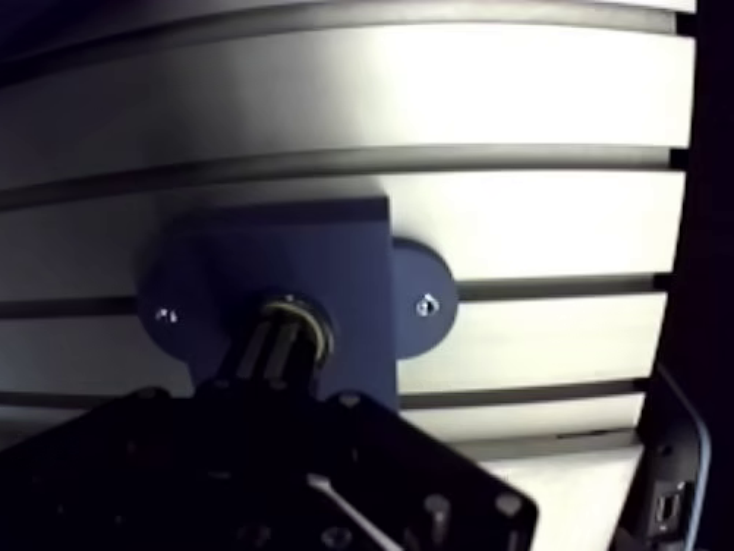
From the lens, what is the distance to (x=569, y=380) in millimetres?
220

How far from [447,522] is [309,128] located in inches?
5.12

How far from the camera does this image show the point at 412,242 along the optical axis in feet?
0.636

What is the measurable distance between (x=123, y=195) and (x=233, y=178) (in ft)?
0.139

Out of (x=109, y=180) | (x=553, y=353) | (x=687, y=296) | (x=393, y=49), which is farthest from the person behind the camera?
(x=687, y=296)

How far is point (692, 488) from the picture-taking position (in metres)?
0.224

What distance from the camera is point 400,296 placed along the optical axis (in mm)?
192

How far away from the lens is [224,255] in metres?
0.176

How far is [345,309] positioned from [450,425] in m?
0.084

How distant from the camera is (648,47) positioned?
162 mm

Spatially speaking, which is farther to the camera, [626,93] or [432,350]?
[432,350]

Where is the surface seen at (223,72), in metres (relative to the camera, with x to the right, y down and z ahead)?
(-0.047, -0.067, 0.172)

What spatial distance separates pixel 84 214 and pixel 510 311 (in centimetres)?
16.6

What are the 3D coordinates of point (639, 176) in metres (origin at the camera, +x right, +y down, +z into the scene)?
(0.097, -0.036, 0.182)

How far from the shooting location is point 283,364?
0.497 ft

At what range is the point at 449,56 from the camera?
0.552ft

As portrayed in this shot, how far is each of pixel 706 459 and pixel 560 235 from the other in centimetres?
14.1

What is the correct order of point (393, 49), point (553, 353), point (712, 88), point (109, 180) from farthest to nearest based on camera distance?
point (712, 88), point (553, 353), point (109, 180), point (393, 49)

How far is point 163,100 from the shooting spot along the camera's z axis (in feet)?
0.577

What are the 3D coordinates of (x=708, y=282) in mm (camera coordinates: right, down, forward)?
(826, 11, 1180)

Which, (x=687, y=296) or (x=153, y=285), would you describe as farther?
(x=687, y=296)

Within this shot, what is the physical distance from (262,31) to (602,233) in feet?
0.453

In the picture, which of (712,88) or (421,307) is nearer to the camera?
(421,307)
